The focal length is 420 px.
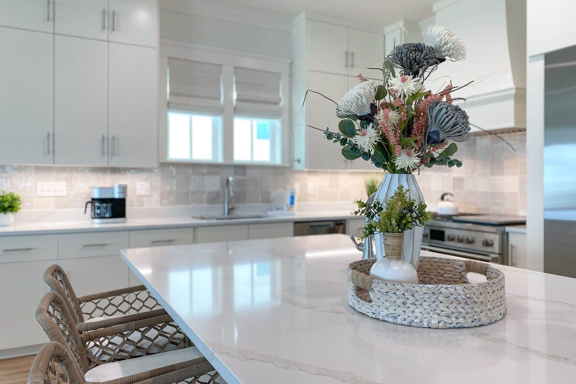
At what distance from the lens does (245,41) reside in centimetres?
420

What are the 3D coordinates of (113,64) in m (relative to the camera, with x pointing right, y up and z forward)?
(-1.37, 1.01, 3.30)

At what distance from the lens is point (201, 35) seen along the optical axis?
3.99 metres

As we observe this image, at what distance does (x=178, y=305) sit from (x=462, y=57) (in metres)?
1.09

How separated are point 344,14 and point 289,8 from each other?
567mm

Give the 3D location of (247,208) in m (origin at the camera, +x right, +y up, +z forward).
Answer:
(-0.41, -0.17, 4.21)

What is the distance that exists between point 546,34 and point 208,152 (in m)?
2.90

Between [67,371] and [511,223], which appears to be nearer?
[67,371]

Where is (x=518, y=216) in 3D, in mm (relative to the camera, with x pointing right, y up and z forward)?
(1942, -205, 3523)

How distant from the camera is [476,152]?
394 centimetres

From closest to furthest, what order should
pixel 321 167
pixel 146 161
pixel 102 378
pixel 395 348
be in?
1. pixel 395 348
2. pixel 102 378
3. pixel 146 161
4. pixel 321 167

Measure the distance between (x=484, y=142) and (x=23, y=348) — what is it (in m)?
4.09

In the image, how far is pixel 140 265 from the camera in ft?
5.49

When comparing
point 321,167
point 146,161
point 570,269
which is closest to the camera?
point 570,269

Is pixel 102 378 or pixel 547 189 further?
pixel 547 189

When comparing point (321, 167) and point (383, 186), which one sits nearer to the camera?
point (383, 186)

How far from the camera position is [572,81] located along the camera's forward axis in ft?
7.78

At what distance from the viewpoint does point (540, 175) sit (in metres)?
2.57

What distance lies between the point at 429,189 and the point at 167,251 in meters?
3.29

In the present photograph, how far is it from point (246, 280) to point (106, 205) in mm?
2270

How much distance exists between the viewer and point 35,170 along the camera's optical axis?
337cm

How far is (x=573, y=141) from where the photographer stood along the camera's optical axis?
2355mm

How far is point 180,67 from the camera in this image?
12.7 ft
